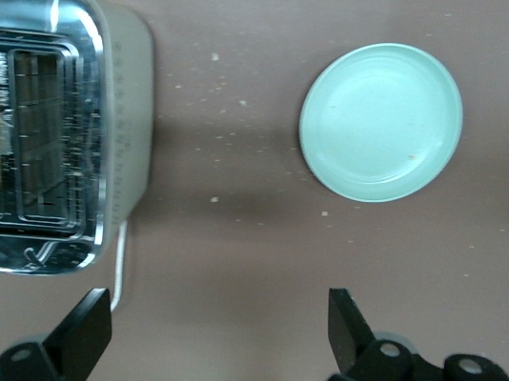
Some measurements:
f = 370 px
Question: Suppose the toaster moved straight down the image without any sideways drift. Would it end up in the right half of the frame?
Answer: no

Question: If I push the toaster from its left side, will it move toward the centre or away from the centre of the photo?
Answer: toward the centre

